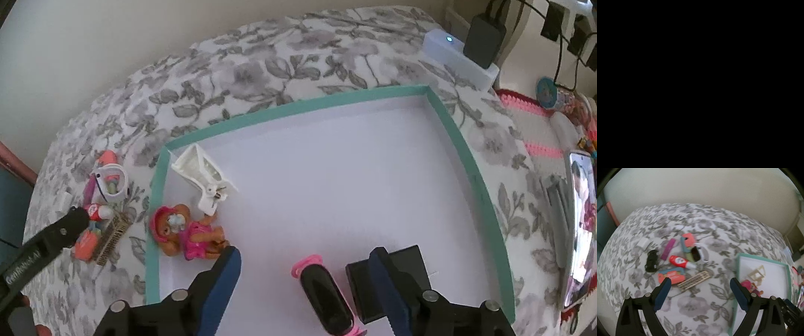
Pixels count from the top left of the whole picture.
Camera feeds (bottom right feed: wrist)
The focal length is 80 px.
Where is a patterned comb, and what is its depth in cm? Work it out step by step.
Pixel: (694, 281)
Edges: (678, 289), (708, 273)
Span in the image = sqrt((708 - 678)**2 + (289 - 273)**2) = 34 px
Actual span ~ 8.2 cm
Depth = focal length * actual span / span in the image = 80 * 8.2 / 34 = 19.3 cm
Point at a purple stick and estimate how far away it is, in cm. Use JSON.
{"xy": [668, 249], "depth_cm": 23.2}
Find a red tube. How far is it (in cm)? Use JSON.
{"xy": [680, 261], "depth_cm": 20.1}
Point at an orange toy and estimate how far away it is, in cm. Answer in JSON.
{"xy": [672, 276], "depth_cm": 18.0}
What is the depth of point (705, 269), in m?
0.212
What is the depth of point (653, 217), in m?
0.346
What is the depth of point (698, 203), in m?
0.416
